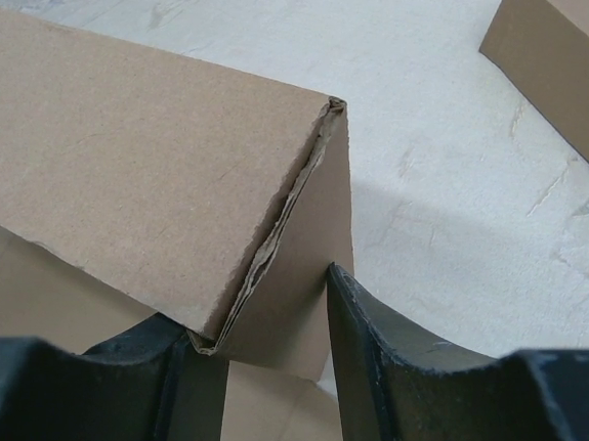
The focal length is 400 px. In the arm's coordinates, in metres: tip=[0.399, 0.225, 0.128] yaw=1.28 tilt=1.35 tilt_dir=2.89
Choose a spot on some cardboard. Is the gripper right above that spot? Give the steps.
Cardboard: pixel (185, 180)
Going straight down, the gripper lands at: (279, 273)
Gap right in the image ~ -0.012 m
Gap up in the image ~ 0.003 m
Image right, in the arm's axes = (cos(yaw), sin(yaw)) = (cos(1.28), sin(1.28)) = (0.287, 0.958)
Image up, in the arm's axes = (-sin(yaw), cos(yaw)) = (-0.958, 0.287)
Move = gap right * image right + gap up * image up = -0.012 * (0.287, 0.958) + 0.003 * (-0.958, 0.287) = (-0.006, -0.011) m
Goal = tip + move = (0.399, 0.225) + (-0.006, -0.011) = (0.393, 0.214) m
Length of the move = sqrt((-0.006)**2 + (-0.011)**2) = 0.013 m
Lined up (within 0.02 m)? 0.013 < 0.02, so yes
